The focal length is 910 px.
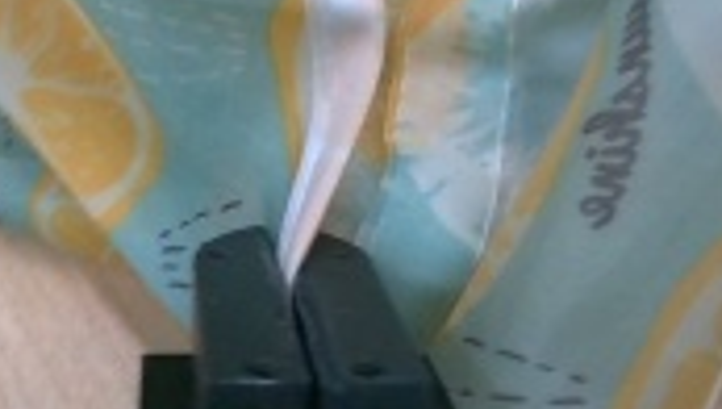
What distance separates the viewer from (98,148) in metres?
0.10

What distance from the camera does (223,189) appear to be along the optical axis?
10.6cm

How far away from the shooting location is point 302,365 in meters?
0.08

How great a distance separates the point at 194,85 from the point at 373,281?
0.03m

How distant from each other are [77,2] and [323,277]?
0.06m

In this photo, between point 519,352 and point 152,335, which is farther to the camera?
point 152,335

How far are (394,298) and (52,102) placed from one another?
51mm

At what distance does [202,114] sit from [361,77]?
18 millimetres

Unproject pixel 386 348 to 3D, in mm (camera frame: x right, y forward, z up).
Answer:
(2, 84, -13)

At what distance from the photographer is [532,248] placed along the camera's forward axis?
0.10 m

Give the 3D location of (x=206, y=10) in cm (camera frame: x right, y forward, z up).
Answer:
(-2.0, 11.9, 2.6)

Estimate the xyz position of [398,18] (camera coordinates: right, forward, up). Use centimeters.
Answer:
(0.4, 11.0, 2.2)

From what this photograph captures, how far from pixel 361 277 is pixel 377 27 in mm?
27

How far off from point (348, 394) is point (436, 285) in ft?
0.08

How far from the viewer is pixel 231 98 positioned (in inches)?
4.01

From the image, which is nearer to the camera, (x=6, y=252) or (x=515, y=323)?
(x=515, y=323)

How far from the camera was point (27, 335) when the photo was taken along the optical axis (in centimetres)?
12.3

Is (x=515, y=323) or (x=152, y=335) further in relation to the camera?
(x=152, y=335)

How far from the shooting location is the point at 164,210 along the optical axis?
0.347 ft

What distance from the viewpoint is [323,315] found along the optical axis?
3.50 inches

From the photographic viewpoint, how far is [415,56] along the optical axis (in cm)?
10.6
